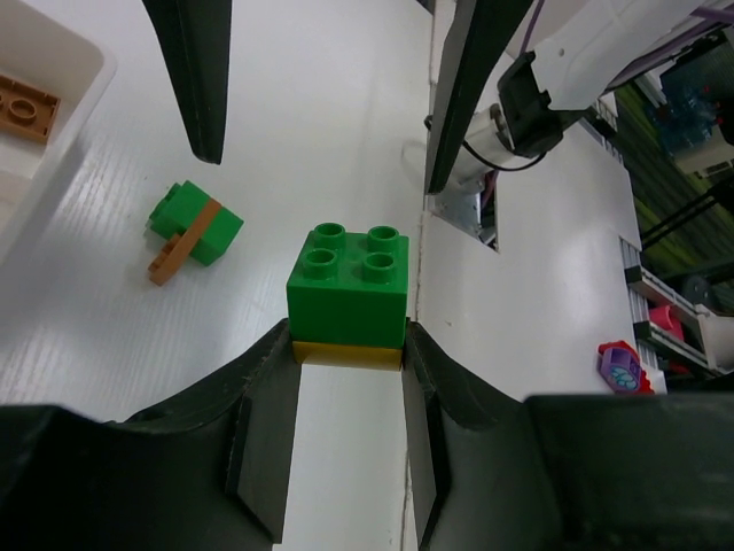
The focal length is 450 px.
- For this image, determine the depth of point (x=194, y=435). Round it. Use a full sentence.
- The distance between the lens and point (x=194, y=435) is 6 centimeters.
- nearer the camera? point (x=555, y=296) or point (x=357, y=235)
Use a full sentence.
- Of point (x=555, y=296) and point (x=357, y=235), nearest the camera position is point (x=357, y=235).
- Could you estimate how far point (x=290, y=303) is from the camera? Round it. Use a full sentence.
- The distance between the camera and point (x=290, y=303) comes out to 12 centimeters.
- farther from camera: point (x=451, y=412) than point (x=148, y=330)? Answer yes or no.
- No.
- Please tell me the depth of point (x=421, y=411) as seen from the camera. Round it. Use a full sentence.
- The depth of point (x=421, y=411) is 9 centimeters.
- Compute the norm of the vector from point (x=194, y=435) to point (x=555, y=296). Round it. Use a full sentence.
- A string stretched from point (x=194, y=435) to point (x=555, y=296) would measure 64 centimeters.
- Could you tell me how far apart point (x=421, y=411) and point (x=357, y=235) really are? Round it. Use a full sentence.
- A string stretched from point (x=421, y=411) to point (x=357, y=235) would measure 6 centimeters.
